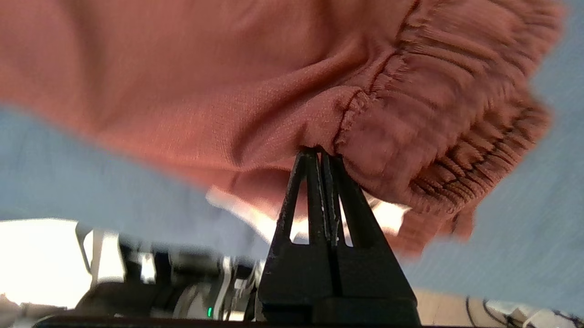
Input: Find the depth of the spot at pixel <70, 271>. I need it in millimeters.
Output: 747 mm
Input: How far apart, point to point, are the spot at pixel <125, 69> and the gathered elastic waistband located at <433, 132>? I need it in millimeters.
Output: 164 mm
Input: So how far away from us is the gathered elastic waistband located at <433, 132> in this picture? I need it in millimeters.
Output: 119 mm
